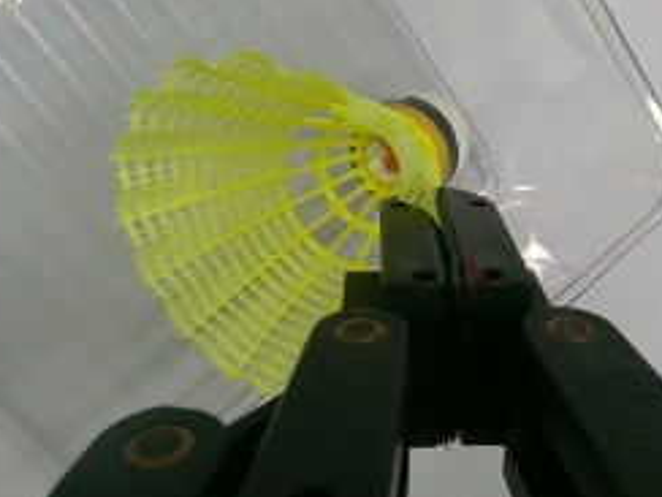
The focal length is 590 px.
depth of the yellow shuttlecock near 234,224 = 149 mm
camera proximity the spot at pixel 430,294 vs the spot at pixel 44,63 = The spot at pixel 430,294
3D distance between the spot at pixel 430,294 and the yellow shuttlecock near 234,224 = 74 mm
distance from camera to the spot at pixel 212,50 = 163 mm
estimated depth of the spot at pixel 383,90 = 173 mm
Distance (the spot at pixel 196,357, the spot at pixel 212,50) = 83 mm
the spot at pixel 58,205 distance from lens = 159 mm
